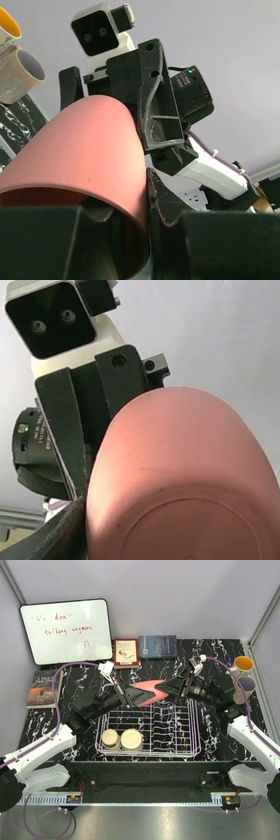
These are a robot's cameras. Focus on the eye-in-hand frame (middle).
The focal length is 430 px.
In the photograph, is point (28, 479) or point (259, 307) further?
point (259, 307)

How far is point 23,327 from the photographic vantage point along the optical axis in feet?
0.848

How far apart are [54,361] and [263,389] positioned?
58.3cm

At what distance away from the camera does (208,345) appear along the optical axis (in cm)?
75.7

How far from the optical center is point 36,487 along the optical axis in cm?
33.8

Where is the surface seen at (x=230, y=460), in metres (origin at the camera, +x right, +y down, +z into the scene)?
(0.024, 0.011, 0.112)

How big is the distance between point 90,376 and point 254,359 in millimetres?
567

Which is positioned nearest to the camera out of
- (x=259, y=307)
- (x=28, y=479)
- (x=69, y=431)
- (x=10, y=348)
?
(x=69, y=431)

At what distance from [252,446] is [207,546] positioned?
0.110 ft

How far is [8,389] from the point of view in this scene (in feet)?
2.629

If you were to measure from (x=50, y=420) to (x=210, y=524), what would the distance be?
0.144 meters

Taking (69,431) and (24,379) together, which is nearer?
(69,431)

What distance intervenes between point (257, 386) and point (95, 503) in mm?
705

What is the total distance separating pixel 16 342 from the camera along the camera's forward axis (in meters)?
0.770

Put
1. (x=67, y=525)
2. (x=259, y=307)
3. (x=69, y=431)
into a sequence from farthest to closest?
(x=259, y=307) → (x=69, y=431) → (x=67, y=525)

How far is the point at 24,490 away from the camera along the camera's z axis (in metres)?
0.879

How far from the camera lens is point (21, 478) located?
1.102ft

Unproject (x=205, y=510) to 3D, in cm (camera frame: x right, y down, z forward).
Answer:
(1.6, 2.3, 10.4)

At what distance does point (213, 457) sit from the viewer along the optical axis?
0.112 meters

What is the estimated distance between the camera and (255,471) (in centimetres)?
11.3

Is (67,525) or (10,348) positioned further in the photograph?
(10,348)

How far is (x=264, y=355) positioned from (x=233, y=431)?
67.0cm

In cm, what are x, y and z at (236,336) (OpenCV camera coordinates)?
(16.9, -14.5, 74.8)
